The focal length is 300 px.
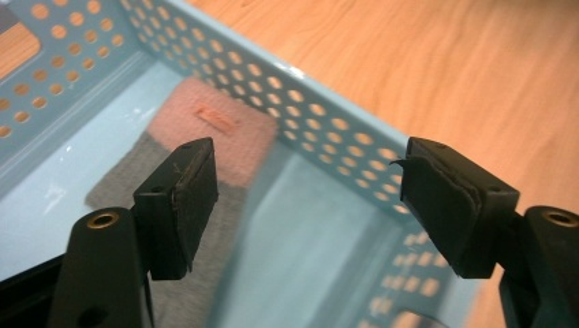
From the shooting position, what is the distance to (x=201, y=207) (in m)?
0.087

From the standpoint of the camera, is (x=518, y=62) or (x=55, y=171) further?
(x=518, y=62)

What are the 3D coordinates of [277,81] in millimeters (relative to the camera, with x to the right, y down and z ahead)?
(-6, -47, 168)

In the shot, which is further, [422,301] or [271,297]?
[271,297]

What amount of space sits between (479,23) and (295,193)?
0.843 ft

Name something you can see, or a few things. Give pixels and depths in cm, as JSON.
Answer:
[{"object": "basket floor", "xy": [40, 211], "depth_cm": 20.9}]

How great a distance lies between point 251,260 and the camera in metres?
0.202

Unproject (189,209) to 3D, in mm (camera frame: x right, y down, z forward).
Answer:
(-26, 12, 77)

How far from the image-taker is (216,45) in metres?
0.181

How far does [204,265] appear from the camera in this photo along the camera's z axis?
18.1 cm

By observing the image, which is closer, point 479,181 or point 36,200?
point 479,181

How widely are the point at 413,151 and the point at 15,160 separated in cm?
27.0

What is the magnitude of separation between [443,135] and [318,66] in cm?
12.1

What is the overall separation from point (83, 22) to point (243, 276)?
0.695ft

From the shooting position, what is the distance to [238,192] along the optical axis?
0.195 metres

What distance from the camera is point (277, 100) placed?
0.185m

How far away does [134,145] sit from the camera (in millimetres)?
209

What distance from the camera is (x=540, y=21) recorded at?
295mm
